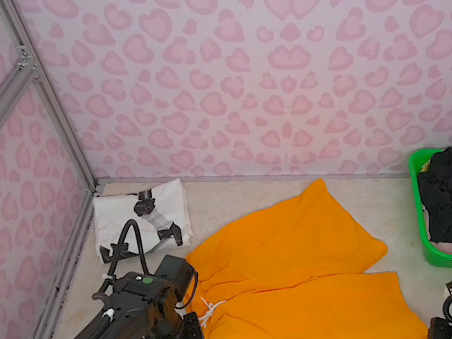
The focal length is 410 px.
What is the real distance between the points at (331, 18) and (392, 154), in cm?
45.0
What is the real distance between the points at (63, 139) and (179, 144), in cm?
30.6
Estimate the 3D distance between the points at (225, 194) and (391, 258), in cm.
49.5
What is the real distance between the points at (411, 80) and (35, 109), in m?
0.928
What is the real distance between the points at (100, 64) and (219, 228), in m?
0.496
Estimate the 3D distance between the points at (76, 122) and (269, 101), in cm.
52.6
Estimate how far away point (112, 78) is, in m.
1.019
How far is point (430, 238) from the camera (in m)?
1.018
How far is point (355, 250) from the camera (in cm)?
105.2
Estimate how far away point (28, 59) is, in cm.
92.7
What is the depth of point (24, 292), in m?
0.957
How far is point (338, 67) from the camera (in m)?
1.001
